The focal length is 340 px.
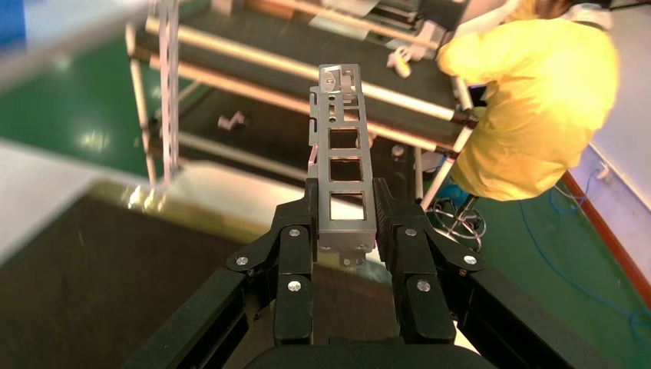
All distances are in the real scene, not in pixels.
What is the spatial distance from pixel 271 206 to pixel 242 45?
0.601 metres

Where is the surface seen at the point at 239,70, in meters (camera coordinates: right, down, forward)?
(-0.260, -0.355, 1.000)

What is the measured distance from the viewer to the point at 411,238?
117 mm

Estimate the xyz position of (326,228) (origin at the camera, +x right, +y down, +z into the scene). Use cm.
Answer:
(0.0, 1.8, 15.0)

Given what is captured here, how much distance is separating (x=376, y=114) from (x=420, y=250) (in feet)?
3.113

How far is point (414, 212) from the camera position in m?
0.135

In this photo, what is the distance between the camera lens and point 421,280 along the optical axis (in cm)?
9.8

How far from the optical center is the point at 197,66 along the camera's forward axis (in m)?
0.989

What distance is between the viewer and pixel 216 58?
99.8cm

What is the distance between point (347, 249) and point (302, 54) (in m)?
1.008

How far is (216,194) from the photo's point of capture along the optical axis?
60.6 centimetres

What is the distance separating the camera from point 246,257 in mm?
110

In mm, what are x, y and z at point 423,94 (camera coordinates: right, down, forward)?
(306, -295, 1052)

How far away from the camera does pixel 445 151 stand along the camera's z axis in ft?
3.459

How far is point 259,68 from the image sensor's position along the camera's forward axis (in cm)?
100.2

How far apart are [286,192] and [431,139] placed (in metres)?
0.563
